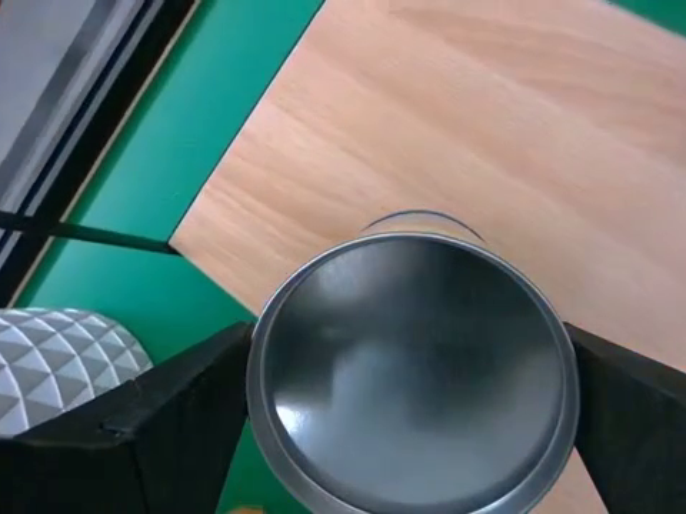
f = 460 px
Need depth of the spot at pixel x=266, y=424 from the camera. Reply in plain English.

Depth: 4.0 inches.

Compute the depth of the spot at pixel x=223, y=206 in camera coordinates. Reply in plain English.

Somewhere near 8.9 inches.

How far into the scene is the spot at pixel x=283, y=30, counting from the camera? Reply in plain English.

It's roughly 10.7 inches from the lens.

